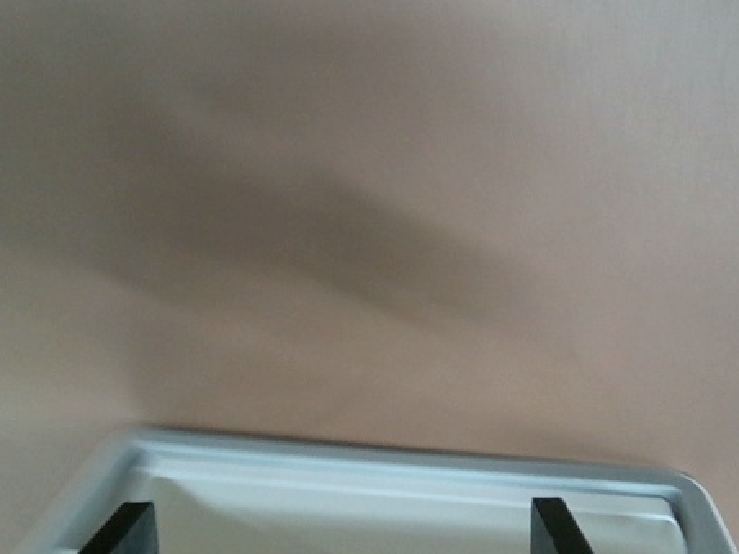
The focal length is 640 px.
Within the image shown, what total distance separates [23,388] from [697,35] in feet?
1.158

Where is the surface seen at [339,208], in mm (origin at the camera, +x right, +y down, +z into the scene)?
(-13, -29, 266)

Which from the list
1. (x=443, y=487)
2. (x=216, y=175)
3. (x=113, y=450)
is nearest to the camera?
(x=216, y=175)

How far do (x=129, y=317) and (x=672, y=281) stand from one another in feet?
0.809

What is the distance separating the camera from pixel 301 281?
0.285 metres

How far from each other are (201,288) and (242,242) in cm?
3.3

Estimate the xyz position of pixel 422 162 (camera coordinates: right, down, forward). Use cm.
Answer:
(2.1, -4.6, 25.2)

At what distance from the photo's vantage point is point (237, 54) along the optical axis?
0.804ft

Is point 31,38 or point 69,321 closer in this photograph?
point 31,38

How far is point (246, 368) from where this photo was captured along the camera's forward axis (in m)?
0.311

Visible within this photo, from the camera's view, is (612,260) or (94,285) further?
(94,285)

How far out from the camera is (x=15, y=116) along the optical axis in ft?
0.890

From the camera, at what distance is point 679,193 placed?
0.788ft

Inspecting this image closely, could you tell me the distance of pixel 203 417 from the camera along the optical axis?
329 mm

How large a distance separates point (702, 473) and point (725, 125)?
16.7cm

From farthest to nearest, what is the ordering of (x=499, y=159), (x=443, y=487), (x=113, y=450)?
(x=113, y=450)
(x=443, y=487)
(x=499, y=159)

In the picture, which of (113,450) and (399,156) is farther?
(113,450)

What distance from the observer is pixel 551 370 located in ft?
0.932

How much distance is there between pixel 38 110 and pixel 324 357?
0.163 meters

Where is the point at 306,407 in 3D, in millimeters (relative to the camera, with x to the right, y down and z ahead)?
(-31, 65, 316)

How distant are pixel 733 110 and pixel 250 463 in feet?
0.843

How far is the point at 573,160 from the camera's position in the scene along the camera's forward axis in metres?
0.242

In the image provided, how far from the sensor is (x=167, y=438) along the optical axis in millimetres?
323
